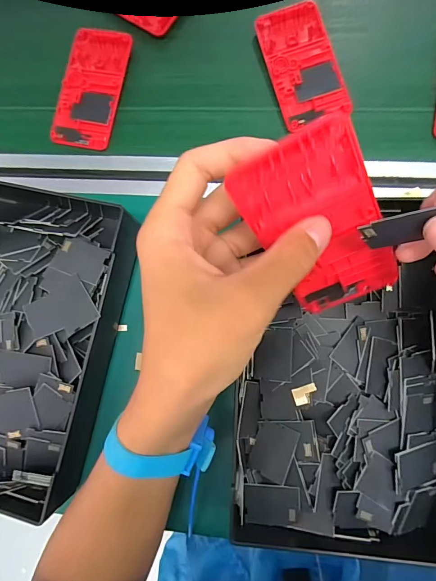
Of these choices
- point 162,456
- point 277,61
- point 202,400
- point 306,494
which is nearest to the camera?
point 202,400

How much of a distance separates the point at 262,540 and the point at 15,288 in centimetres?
27.6

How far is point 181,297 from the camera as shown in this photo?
6.76 inches

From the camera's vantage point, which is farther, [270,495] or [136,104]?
[136,104]

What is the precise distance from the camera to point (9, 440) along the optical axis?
29.0 centimetres

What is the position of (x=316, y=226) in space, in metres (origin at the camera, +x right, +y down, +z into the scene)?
(0.050, -0.033, 0.184)

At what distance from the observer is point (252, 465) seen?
0.921ft

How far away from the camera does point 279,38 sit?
35.2cm

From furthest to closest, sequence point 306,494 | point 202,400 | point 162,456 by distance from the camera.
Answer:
1. point 306,494
2. point 162,456
3. point 202,400

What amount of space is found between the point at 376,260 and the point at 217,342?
11.5 centimetres

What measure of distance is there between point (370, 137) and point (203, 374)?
0.944ft

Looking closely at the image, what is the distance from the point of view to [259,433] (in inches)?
11.14

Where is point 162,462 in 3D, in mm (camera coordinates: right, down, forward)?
(-33, 103, 216)

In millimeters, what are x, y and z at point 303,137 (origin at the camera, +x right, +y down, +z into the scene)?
(37, -67, 157)

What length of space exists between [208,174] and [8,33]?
0.372 m

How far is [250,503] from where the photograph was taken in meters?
0.278

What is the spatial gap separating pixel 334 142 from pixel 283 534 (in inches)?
10.75

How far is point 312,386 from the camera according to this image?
26.9 centimetres

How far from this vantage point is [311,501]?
0.879ft

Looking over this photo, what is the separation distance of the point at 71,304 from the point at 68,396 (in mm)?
73

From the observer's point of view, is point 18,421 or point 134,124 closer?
point 18,421

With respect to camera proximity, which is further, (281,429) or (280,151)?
(281,429)

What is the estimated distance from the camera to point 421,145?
12.72 inches
